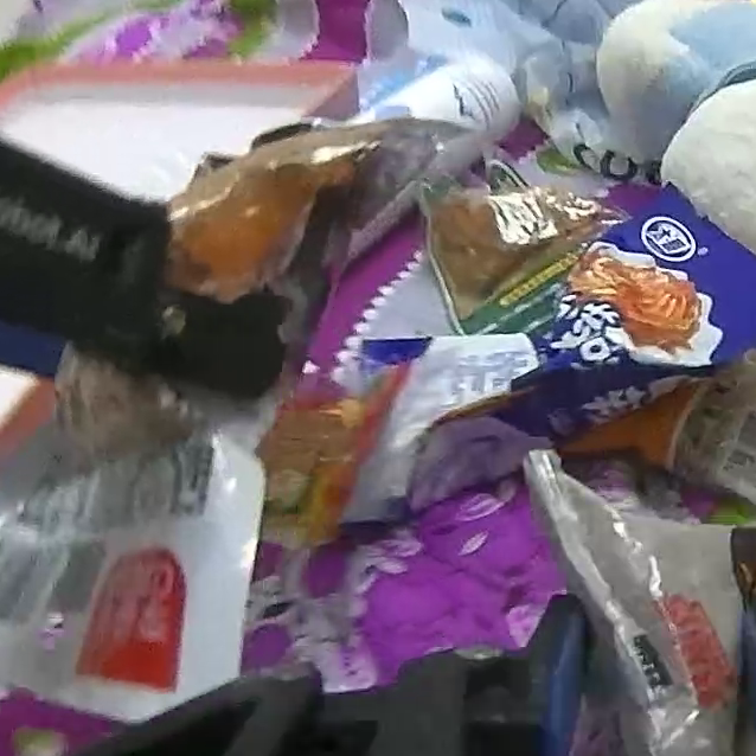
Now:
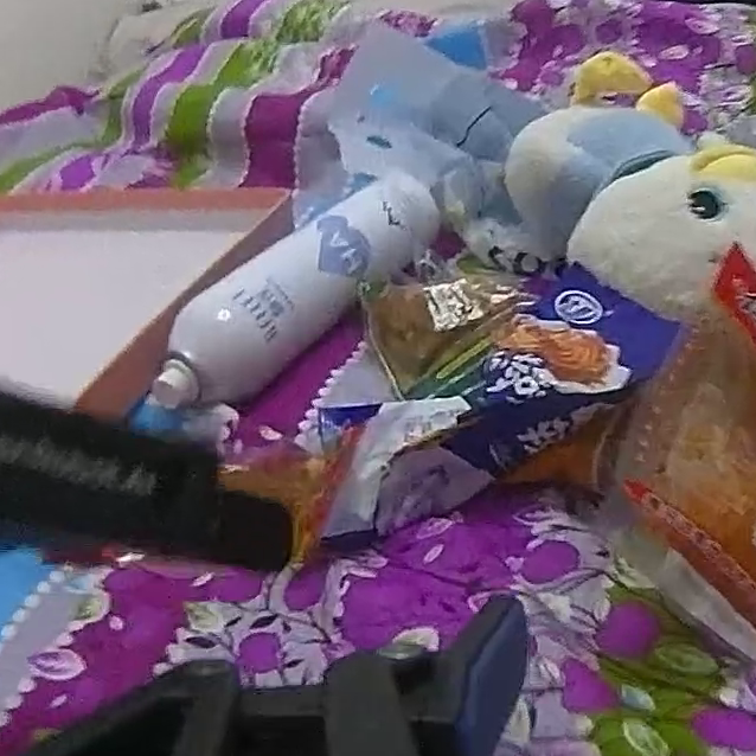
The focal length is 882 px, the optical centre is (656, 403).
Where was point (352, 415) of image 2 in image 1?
[398, 349]
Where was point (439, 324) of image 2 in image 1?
[506, 240]
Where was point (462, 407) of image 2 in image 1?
[523, 358]
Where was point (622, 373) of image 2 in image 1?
[712, 337]
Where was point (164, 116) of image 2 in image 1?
out of view
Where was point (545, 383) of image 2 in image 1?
[619, 347]
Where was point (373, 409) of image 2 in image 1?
[423, 344]
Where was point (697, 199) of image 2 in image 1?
out of view
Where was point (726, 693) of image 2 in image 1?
out of view
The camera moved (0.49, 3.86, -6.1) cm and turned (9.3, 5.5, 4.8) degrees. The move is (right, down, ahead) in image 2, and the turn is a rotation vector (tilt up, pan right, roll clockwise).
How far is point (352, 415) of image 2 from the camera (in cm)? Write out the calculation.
Same point in image 1: (398, 349)
Lens distortion: too large to triangulate
Estimated depth: about 39.8 cm
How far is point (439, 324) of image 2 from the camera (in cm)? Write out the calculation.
Same point in image 1: (506, 240)
Lens distortion: small
With the camera's turn undone = (506, 240) rotated by (-9.3, -5.5, -4.8) degrees = (413, 400)
Parallax in y = 400 - 324 = 76 px
Pixels from centre = 400 - 403 = -3 px
Depth = (focal length * move down - pixels from centre * move ahead) / parallax = (882 * 3.86 - (-3) * (-6.1)) / 76 = (3404.52 - 18.3) / 76 = 3386.22 / 76 = 44.6 cm
